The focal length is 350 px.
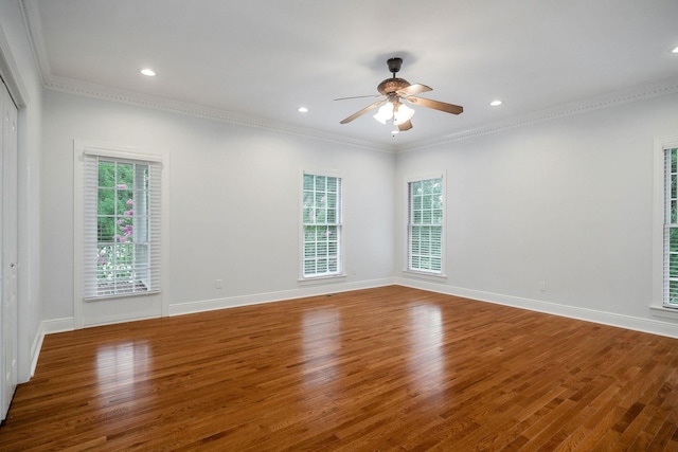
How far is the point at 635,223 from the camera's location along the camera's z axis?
418cm

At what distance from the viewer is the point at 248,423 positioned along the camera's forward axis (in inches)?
84.7

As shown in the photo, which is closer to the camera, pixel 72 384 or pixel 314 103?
pixel 72 384

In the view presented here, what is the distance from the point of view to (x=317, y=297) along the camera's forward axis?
5902mm

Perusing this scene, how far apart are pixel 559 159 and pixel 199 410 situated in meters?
5.16

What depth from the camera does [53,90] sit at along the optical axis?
3.96 metres

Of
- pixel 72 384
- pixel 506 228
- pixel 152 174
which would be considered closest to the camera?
pixel 72 384

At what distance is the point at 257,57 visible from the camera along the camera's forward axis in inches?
137

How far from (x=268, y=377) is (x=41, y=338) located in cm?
267

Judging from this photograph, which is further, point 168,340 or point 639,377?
point 168,340

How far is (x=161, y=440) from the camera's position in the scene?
197cm

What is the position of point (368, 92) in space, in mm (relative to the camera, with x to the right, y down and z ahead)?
(357, -1637, 4320)

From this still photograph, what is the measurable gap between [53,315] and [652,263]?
22.4ft

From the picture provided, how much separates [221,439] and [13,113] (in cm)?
271

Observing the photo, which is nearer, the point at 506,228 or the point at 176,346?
the point at 176,346

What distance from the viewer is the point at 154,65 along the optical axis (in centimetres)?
364

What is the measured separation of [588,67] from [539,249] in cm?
247

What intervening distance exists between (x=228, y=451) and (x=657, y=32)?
4.43 m

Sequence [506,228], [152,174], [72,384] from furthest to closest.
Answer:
[506,228] → [152,174] → [72,384]

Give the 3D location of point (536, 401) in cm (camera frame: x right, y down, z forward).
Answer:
(136, 121, 243)

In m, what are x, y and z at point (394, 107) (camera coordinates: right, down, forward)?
(0.56, -1.19, 3.53)

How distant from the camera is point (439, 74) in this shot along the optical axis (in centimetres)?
383

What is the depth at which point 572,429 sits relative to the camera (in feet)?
6.95
